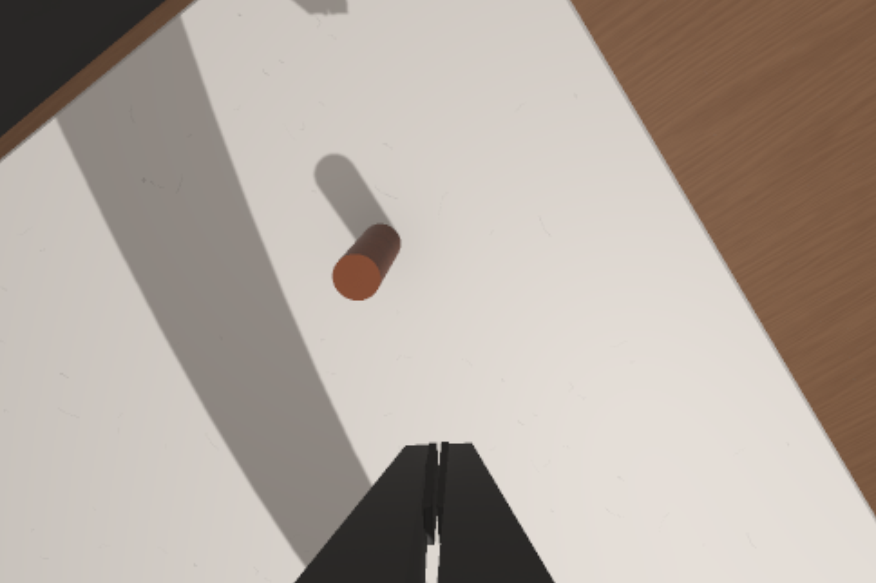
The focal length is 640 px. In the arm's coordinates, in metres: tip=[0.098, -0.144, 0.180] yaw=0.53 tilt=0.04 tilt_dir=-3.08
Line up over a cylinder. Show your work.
Cylinder: at (366, 263)
Going straight down, the gripper lands at: (468, 252)
Error right in the picture ≈ -0.042 m
Error up in the picture ≈ 0.013 m
Picture right, in the arm's axes = (cos(yaw), sin(yaw)) = (cos(0.53), sin(0.53)) = (0.863, 0.506)
Picture up, in the arm's axes = (-sin(yaw), cos(yaw)) = (-0.506, 0.863)
Move = error right · picture right + error up · picture up = -0.042 · (0.863, 0.506) + 0.013 · (-0.506, 0.863) = (-0.043, -0.010) m
Goal = tip + move = (0.098, -0.144) + (-0.043, -0.010) = (0.055, -0.154) m
Distance to move = √((-0.043)² + (-0.010)²) = 0.044 m
Already lined up (within 0.02 m)? 0.044 ≥ 0.02, so no
